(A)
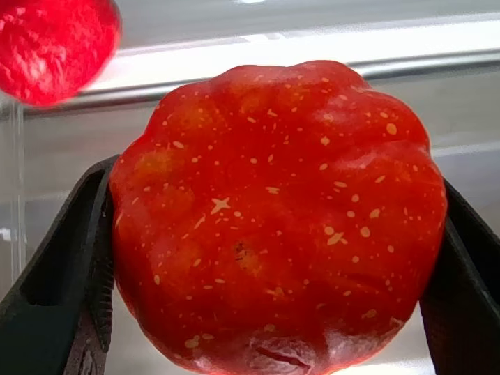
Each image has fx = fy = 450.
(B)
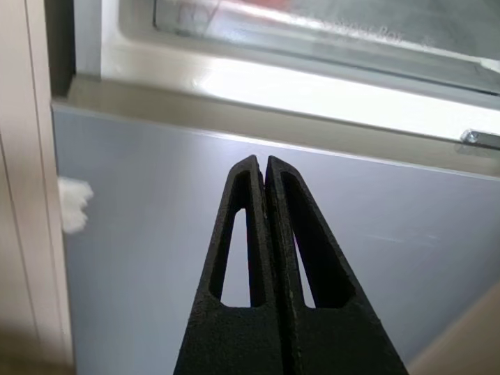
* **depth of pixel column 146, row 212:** 0.53 m
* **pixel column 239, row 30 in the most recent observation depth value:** 0.51 m
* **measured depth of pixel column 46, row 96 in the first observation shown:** 0.21 m
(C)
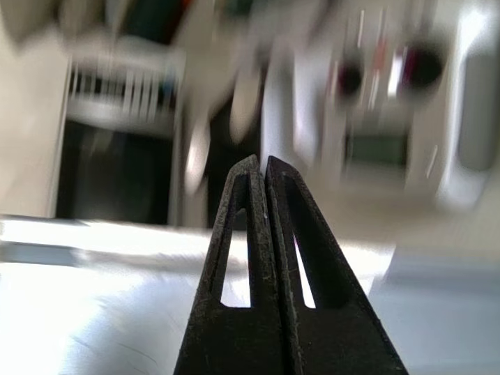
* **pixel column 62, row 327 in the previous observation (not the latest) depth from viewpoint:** 0.85 m
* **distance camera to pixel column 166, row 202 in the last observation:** 0.98 m
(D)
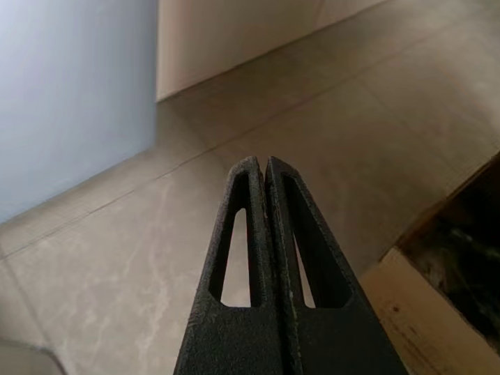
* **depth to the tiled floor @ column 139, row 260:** 1.02 m
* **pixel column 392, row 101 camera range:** 1.38 m
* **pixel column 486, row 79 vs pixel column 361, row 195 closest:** pixel column 361, row 195
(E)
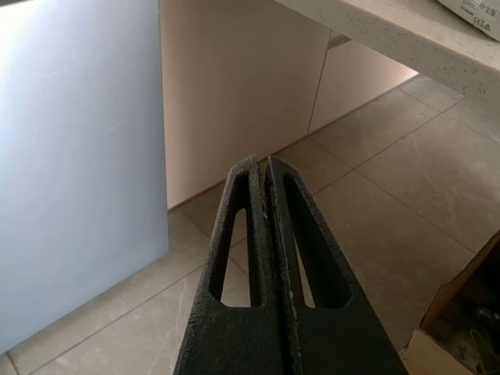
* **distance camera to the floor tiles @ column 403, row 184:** 1.45 m
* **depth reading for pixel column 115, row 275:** 1.08 m
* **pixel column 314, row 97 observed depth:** 1.37 m
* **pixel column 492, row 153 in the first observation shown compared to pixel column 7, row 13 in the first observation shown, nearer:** pixel column 7, row 13 in the first observation shown
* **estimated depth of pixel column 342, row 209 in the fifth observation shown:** 1.36 m
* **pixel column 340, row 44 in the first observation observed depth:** 0.29 m
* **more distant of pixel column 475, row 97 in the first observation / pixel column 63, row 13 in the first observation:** pixel column 475, row 97 in the first observation
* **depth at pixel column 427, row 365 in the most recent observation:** 0.78 m
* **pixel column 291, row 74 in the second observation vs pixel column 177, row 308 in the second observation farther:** pixel column 177, row 308 in the second observation
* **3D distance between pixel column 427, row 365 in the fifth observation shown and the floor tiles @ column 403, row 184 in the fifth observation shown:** 0.76 m
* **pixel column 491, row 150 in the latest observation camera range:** 1.58 m
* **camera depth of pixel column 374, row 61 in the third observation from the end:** 0.40 m
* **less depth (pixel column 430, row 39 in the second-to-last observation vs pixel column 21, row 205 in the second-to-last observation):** pixel column 21, row 205 in the second-to-last observation
